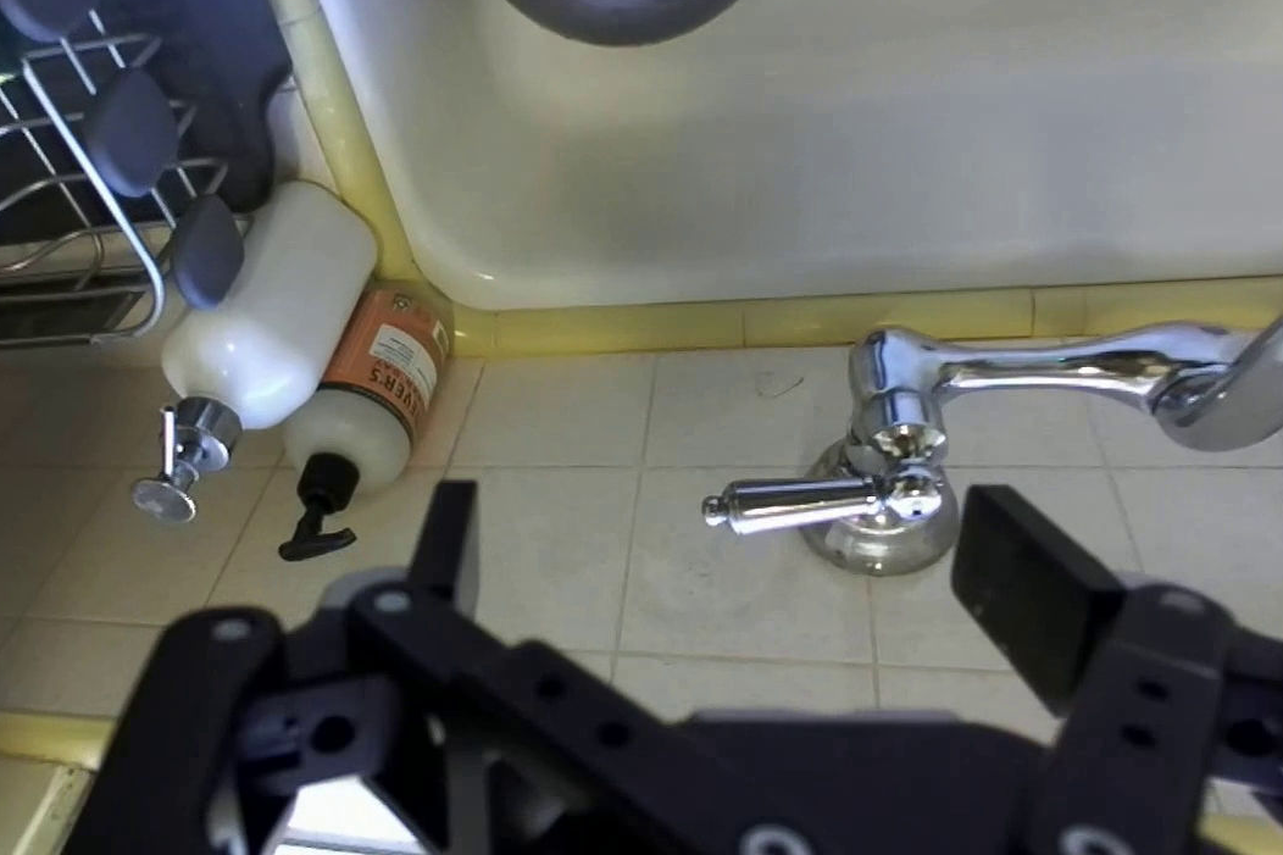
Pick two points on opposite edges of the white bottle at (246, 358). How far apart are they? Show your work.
True size ≈ 6.7 cm
Edge pixels: (186, 315), (306, 401)
Size in the image = √((306 − 186)² + (401 − 315)²) = 148 px
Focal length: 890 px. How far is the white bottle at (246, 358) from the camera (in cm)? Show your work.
Depth = focal length × true size ÷ size in the image = 890 × 6.7 ÷ 148 = 40.3 cm
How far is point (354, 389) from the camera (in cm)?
46.0
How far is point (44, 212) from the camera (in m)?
0.48
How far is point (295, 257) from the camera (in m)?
0.45
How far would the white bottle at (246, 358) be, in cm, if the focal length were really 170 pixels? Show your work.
Depth = focal length × true size ÷ size in the image = 170 × 6.7 ÷ 148 = 7.7 cm
